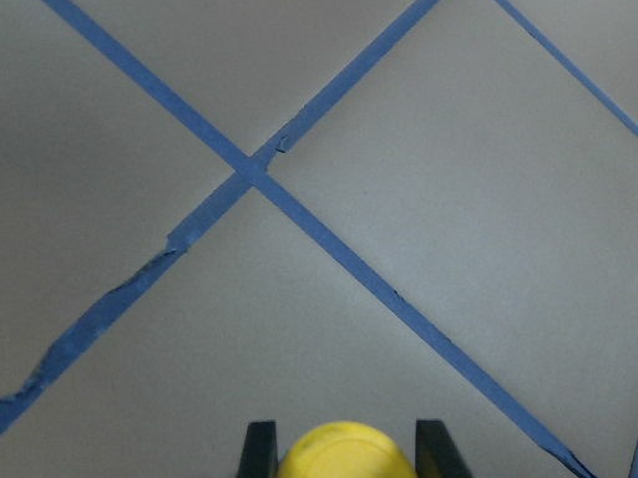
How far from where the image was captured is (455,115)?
1.086ft

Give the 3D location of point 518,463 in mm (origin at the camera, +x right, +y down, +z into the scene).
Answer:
(91, 102, 264)

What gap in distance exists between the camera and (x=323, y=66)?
303 mm

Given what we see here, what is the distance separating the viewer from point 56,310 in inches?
8.12

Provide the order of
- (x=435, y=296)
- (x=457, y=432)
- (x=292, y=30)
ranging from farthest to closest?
(x=292, y=30) > (x=435, y=296) > (x=457, y=432)

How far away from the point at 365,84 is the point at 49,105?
0.519 feet

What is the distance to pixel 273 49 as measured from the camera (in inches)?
11.55

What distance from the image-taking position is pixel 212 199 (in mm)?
248

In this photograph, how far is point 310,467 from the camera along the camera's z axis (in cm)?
14.6

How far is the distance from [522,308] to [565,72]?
0.182 metres

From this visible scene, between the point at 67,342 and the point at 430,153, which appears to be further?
the point at 430,153

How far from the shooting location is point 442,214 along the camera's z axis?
0.300 m

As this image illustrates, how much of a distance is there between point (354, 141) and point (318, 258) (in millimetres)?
70

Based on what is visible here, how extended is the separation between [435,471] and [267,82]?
0.207 meters

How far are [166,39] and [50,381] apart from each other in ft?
0.528

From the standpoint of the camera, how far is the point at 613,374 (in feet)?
1.011

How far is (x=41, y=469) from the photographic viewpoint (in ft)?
0.611

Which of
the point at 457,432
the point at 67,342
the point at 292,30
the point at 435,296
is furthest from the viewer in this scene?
the point at 292,30

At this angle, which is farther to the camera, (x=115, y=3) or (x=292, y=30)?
(x=292, y=30)

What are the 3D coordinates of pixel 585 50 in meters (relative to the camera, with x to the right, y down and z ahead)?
(0.185, -0.132, 0.411)

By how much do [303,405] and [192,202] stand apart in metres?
0.096

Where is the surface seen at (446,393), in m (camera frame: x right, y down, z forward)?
(0.057, 0.070, 0.261)

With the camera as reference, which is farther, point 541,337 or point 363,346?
point 541,337
